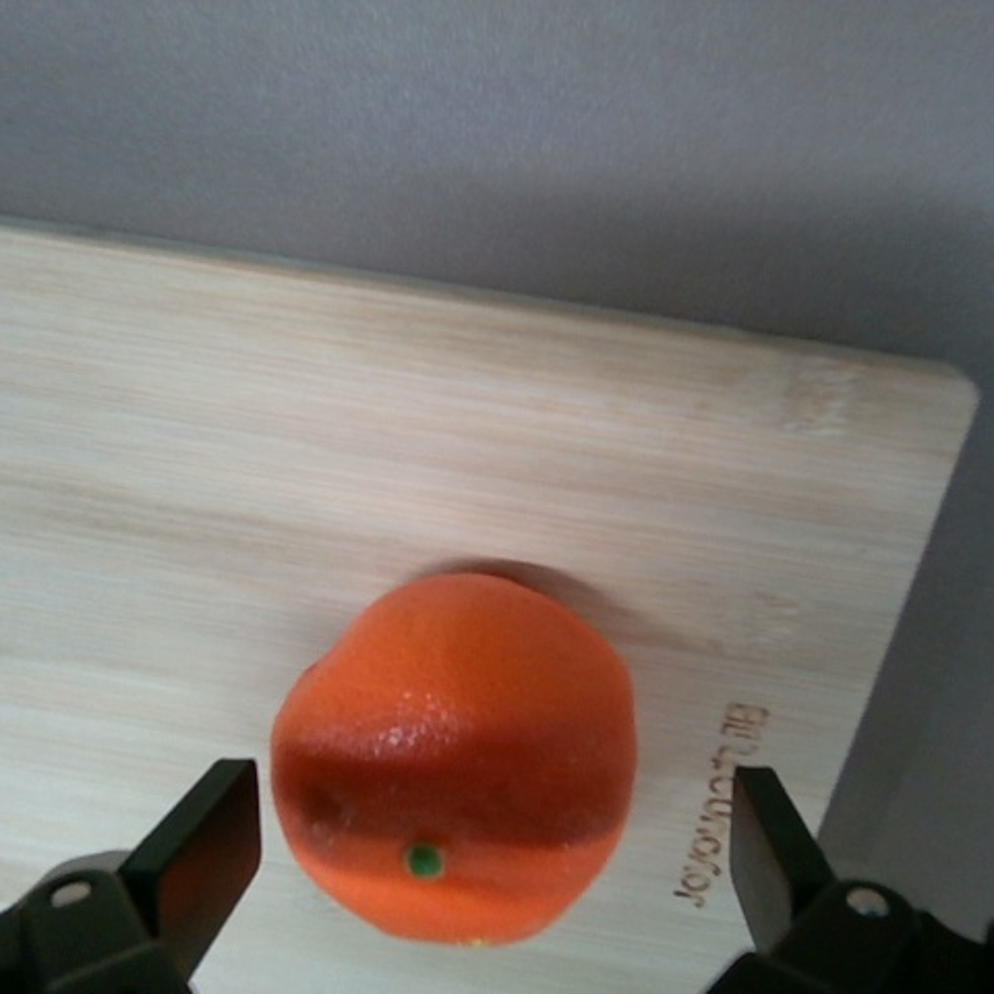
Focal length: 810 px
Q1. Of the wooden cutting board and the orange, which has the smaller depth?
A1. the orange

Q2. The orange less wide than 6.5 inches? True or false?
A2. true

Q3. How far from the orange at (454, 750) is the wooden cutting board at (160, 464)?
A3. approximately 3.8 inches

